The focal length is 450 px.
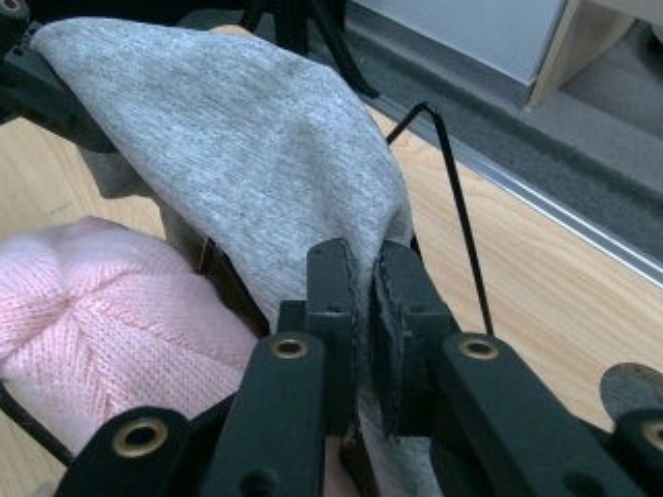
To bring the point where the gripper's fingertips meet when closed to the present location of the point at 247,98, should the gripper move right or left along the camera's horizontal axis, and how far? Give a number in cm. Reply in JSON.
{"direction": "left", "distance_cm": 2.7}

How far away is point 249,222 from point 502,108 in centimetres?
141.5

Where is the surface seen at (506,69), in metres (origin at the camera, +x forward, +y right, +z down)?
(1.326, 0.512, -0.526)

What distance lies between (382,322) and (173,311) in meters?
0.06

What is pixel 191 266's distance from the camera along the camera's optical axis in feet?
0.43

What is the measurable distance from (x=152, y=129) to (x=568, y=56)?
1471 millimetres

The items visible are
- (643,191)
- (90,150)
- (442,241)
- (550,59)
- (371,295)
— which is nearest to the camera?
(371,295)

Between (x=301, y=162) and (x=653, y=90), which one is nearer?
(x=301, y=162)

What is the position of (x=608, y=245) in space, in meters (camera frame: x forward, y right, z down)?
(1.053, 0.640, -0.007)

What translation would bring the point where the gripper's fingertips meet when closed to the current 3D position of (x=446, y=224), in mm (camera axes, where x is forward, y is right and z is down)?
(241, 84, -25)

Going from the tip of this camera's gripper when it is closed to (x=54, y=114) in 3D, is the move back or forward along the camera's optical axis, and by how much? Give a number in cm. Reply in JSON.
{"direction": "forward", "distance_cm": 2.8}

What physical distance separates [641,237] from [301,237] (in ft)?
3.99

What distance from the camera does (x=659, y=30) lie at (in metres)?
1.38

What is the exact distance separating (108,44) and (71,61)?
23mm

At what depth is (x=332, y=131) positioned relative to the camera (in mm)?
107

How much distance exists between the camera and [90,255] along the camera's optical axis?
4.43 inches

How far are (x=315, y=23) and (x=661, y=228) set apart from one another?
1.09 meters

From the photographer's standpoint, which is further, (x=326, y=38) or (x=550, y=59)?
(x=326, y=38)

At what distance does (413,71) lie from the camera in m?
1.48

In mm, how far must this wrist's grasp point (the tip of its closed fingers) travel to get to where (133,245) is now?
57

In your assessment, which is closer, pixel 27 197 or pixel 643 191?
pixel 27 197

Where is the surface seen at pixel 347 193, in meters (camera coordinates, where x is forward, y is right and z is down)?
(0.100, 0.003, -0.012)

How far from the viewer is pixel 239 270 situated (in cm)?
10.2

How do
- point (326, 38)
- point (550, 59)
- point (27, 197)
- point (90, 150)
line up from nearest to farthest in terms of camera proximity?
point (90, 150), point (27, 197), point (550, 59), point (326, 38)

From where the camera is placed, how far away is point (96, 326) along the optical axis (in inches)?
3.82

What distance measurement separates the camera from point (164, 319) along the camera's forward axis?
0.11 m

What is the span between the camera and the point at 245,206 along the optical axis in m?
0.10
